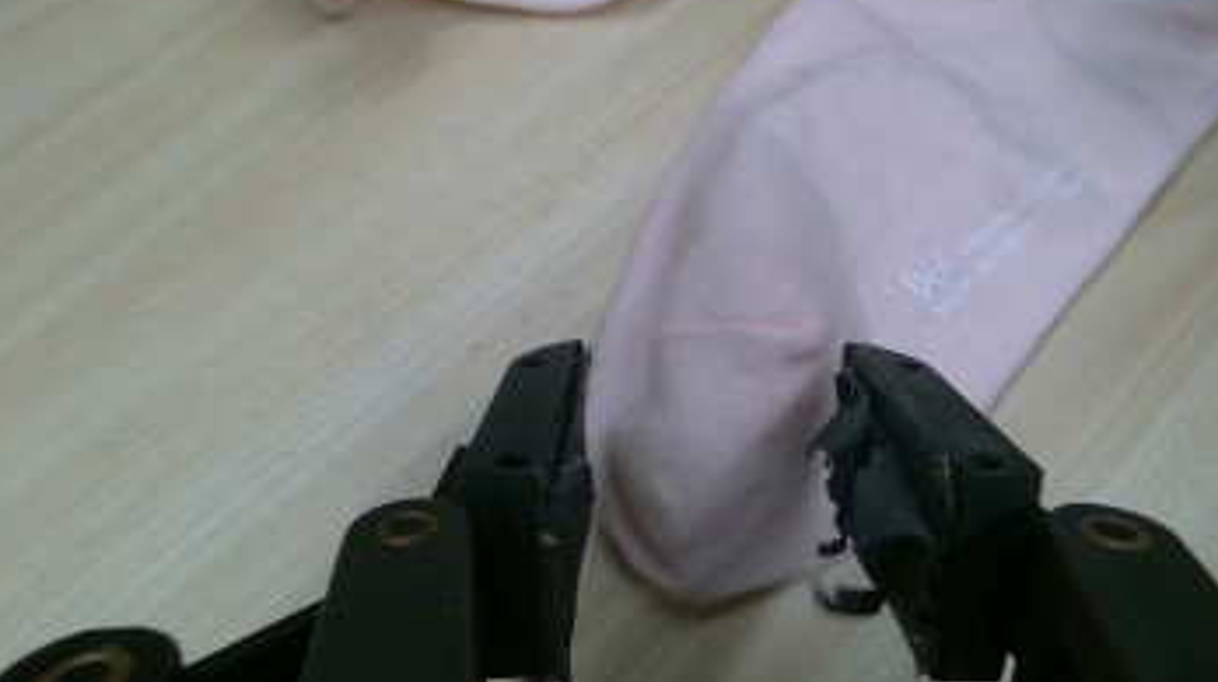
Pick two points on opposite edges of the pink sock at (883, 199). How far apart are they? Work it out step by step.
True size: about 7.4 cm
Opposite edges: (740, 78), (1042, 334)
Apparent size = sqrt((1042 - 740)^2 + (334 - 78)^2) = 396 px
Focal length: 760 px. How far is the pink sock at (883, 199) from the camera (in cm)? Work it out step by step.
Distance from the camera = focal length * true size / apparent size = 760 * 7.4 / 396 = 14.2 cm
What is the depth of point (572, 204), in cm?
14.1
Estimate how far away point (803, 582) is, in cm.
11.8
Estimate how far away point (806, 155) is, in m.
0.134
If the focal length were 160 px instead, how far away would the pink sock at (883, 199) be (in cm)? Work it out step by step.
Distance from the camera = focal length * true size / apparent size = 160 * 7.4 / 396 = 3.0 cm
